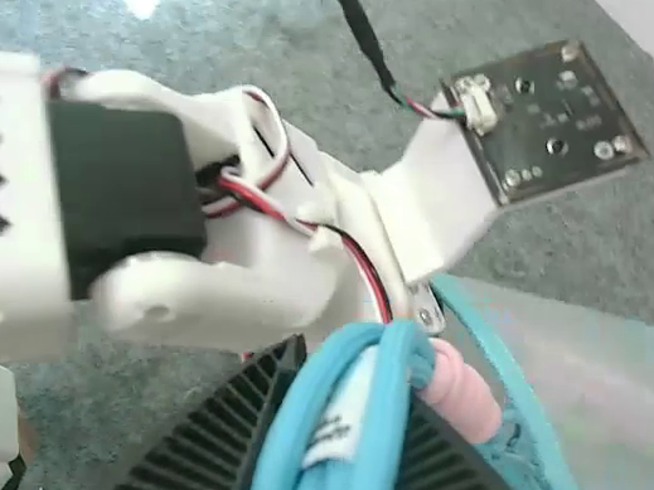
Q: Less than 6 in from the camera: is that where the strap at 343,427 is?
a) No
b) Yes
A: b
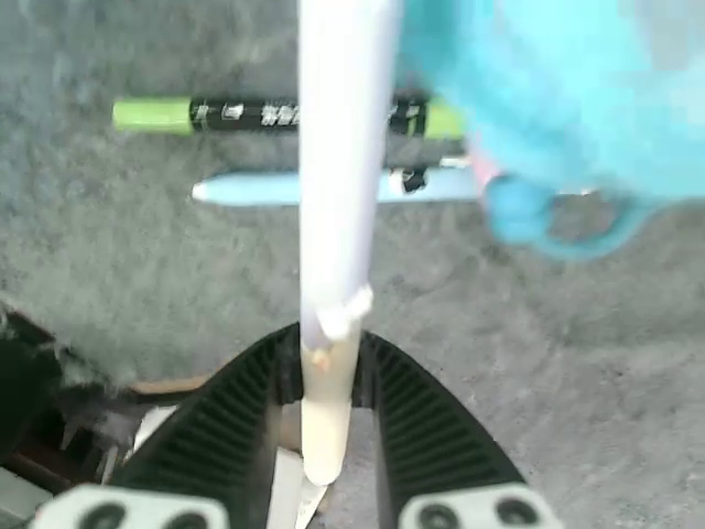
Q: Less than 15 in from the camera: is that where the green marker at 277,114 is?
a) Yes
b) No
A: a
